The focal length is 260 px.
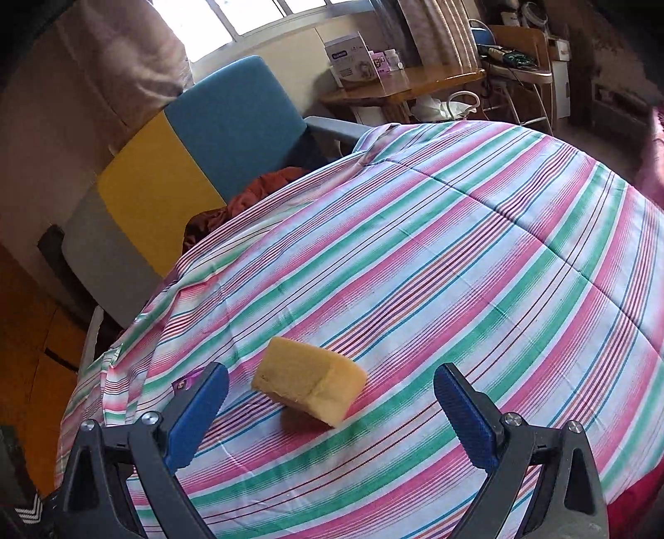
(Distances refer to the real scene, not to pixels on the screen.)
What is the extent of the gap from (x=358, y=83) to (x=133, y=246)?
41.69 inches

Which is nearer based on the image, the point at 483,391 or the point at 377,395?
the point at 483,391

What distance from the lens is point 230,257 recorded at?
0.378 meters

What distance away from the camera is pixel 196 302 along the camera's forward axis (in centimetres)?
35.4

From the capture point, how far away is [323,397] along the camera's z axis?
0.513 feet

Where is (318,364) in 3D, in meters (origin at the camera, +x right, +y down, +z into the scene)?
(-0.008, 0.049, 0.162)

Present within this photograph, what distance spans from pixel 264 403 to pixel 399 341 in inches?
5.42

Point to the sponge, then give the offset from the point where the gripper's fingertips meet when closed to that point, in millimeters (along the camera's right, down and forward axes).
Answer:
[309,386], offset (-14, 25, 26)

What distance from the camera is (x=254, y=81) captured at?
606 mm

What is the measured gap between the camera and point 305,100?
3.025ft

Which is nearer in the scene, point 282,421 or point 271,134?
point 282,421

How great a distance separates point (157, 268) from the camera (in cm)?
81.1

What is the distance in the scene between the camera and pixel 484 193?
256 millimetres

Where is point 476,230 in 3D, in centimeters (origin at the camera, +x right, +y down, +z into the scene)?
(15.3, -6.3, 23.3)

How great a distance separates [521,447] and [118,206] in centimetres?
107.5

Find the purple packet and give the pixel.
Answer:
(187, 379)

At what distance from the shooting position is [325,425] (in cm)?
18.7

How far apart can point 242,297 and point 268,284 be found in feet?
0.142

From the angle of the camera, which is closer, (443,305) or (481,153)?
(443,305)
